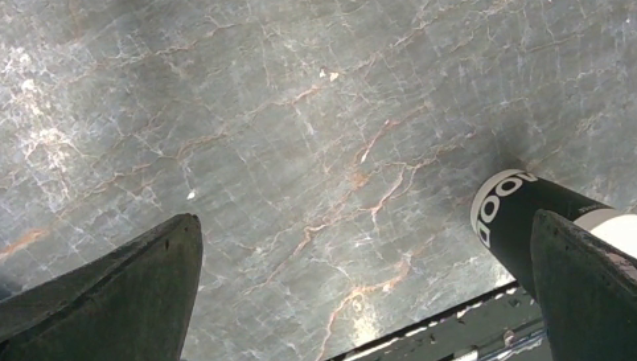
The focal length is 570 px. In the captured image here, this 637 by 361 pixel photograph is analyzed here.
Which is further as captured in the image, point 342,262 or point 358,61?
point 342,262

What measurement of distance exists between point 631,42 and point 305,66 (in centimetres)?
26.0

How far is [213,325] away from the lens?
15.28 inches

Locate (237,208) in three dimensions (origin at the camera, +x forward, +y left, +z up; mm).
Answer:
(361, 49, -17)

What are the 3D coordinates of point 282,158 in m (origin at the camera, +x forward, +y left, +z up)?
(0.358, 0.022, 0.014)

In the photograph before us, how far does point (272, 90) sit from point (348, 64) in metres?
0.049

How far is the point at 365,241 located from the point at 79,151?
19.0cm

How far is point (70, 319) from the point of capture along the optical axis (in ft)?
0.291

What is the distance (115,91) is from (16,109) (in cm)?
4.7

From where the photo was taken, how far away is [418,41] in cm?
35.6

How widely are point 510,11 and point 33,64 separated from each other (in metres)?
0.286

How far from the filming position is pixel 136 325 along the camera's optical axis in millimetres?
111

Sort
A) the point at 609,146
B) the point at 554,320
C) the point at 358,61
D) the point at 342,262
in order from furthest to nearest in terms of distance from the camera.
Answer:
the point at 609,146
the point at 342,262
the point at 358,61
the point at 554,320

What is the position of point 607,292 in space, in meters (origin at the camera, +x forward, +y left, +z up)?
(0.097, -0.051, -0.020)

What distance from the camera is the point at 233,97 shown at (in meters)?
0.333

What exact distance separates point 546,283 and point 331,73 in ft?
0.778

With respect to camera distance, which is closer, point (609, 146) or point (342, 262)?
point (342, 262)

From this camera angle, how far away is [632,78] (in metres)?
0.426

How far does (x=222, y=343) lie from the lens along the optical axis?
0.396 metres

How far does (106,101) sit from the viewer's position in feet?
1.027

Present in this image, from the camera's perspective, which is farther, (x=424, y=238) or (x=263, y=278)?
(x=424, y=238)

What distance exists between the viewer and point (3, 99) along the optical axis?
0.297 meters

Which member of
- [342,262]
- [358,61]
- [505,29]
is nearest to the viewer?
[358,61]
